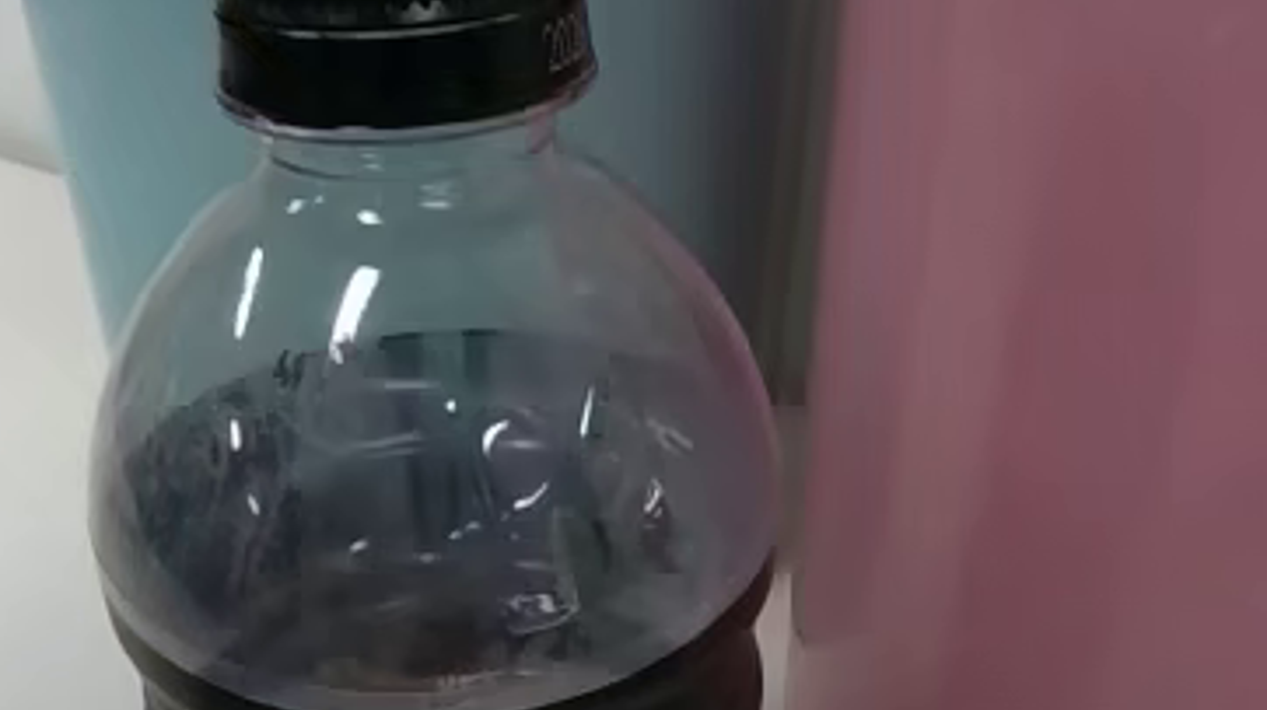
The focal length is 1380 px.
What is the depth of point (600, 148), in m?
0.21
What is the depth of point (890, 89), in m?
0.17
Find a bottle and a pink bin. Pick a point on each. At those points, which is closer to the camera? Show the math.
Bottle: pixel (435, 554), depth ≈ 11.3 cm
Pink bin: pixel (1062, 459), depth ≈ 16.2 cm
Depths: 11.3 < 16.2
Closer to the camera: bottle
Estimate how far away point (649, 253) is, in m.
0.13
